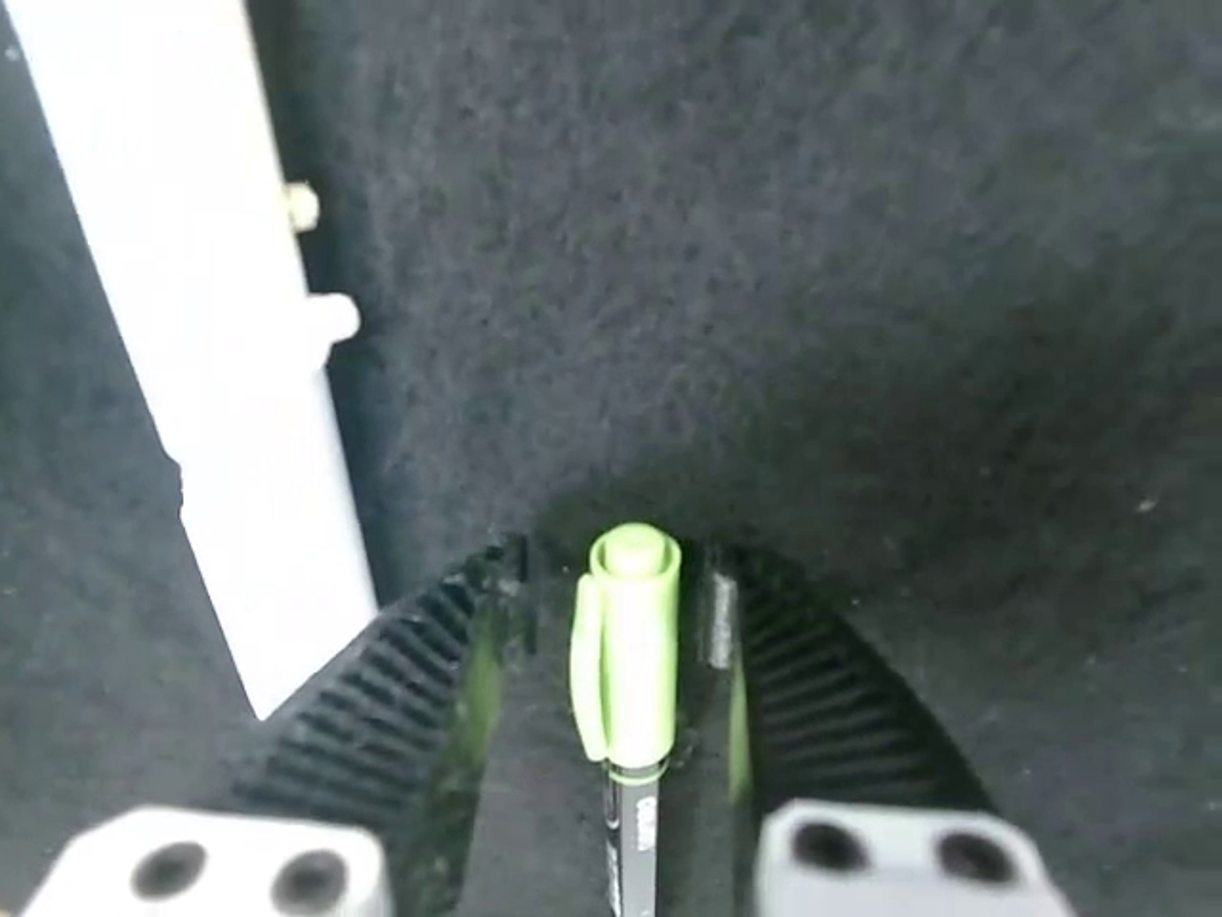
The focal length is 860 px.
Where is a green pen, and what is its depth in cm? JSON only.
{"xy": [625, 621], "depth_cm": 11.8}
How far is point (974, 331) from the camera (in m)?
0.094
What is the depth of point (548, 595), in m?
0.125
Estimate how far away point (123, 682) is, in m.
0.154
